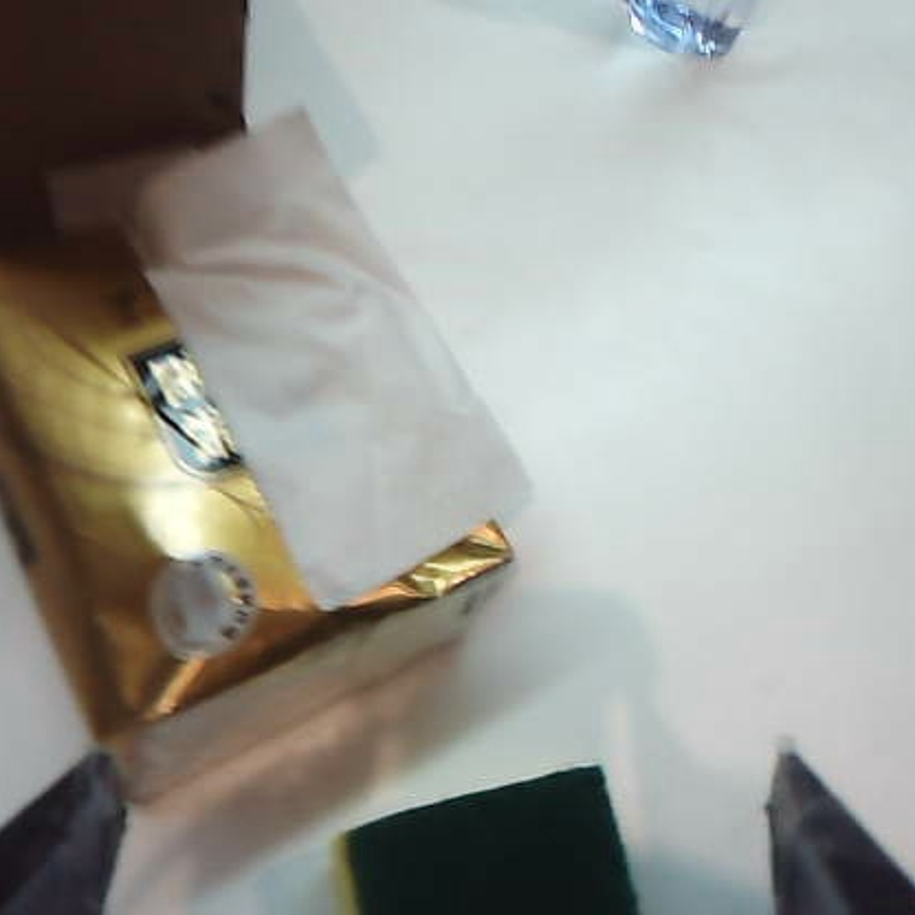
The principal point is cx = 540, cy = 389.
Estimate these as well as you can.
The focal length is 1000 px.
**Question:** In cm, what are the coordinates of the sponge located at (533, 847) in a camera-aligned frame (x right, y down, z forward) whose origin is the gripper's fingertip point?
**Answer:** (0.8, 7.6, 15.3)

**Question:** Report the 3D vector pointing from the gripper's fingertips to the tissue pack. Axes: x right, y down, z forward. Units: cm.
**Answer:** (-6.6, 1.8, 12.4)

